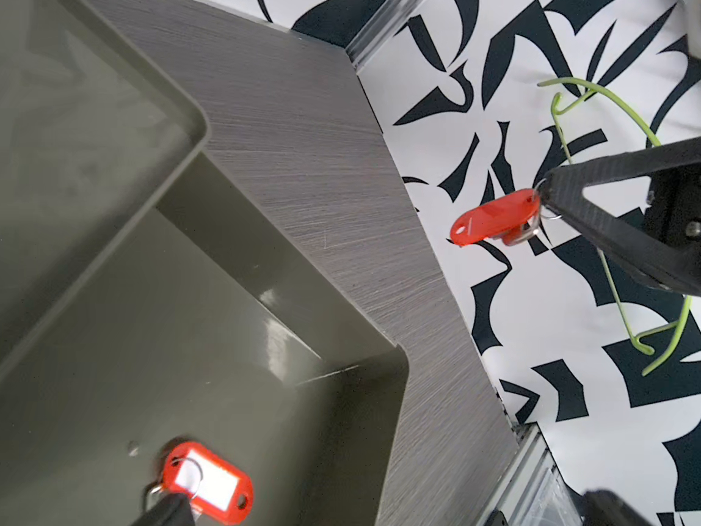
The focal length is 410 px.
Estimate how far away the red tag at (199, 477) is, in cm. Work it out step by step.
Real size ≈ 4.8 cm
Edges: (167, 456), (250, 510)
Size in pixels = √((250 - 167)² + (510 - 456)²) = 99 px
Depth = focal length · real size / size in pixels = 410 · 4.8 / 99 = 19.9 cm
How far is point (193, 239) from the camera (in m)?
0.220
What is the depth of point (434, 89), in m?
0.738
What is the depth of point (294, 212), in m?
0.508
